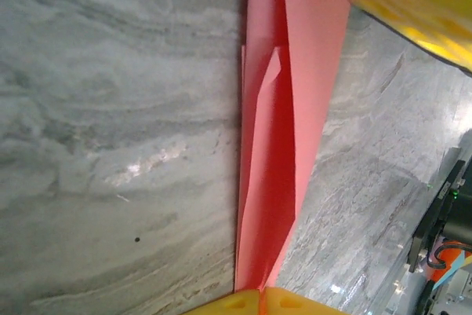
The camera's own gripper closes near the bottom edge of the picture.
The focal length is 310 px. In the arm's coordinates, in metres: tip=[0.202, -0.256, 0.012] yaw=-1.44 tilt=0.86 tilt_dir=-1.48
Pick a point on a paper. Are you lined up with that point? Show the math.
Paper: pixel (292, 51)
Where the gripper would land if it went straight down: (247, 297)
Gap right in the image ≈ 0.012 m
Gap up in the image ≈ 0.070 m
Image right, in the arm's axes = (cos(yaw), sin(yaw)) = (cos(-1.44), sin(-1.44)) = (0.130, -0.991)
Image up, in the arm's axes = (-sin(yaw), cos(yaw)) = (0.991, 0.130)
Move = gap right × image right + gap up × image up = 0.012 × (0.130, -0.991) + 0.070 × (0.991, 0.130) = (0.071, -0.003) m
Target = tip + move = (0.202, -0.256) + (0.071, -0.003) = (0.273, -0.259) m
Length of the move = √(0.071² + (-0.003)²) = 0.071 m
Lined up (within 0.02 m)? 0.071 ≥ 0.02, so no
